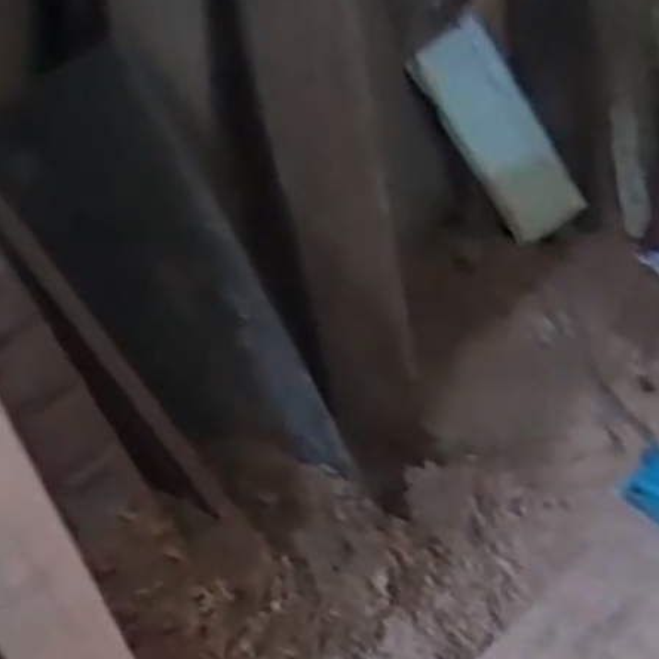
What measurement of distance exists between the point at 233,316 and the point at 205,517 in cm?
24.7

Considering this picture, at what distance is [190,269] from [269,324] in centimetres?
12.0

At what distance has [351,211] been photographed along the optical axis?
1.51m

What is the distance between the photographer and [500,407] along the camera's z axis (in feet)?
5.35

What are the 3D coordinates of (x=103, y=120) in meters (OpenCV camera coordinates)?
(-0.253, -0.233, 1.142)

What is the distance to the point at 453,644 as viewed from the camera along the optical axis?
126.3 cm

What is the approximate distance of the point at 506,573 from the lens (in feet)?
4.50

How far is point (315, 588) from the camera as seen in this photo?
1.24 m

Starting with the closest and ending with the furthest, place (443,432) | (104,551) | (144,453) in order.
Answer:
(104,551), (144,453), (443,432)

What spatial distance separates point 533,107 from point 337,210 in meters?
0.49

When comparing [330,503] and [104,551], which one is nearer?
[104,551]

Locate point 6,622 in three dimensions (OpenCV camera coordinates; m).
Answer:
(-0.319, 0.290, 0.976)

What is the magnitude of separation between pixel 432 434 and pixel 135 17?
2.451 feet

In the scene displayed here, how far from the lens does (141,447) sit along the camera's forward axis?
1162mm

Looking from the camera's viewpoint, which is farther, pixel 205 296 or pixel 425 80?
pixel 425 80

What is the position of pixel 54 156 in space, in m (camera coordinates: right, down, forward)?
(-0.312, -0.196, 1.151)

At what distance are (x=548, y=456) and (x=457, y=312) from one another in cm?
27.1

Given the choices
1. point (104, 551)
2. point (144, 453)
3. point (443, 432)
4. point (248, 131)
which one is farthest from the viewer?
point (443, 432)

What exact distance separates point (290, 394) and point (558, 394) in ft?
1.71

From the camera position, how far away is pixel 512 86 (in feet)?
5.73

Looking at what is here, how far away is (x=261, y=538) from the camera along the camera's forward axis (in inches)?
48.49

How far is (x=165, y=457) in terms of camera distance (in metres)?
1.18

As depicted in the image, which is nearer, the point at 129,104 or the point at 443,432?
the point at 129,104
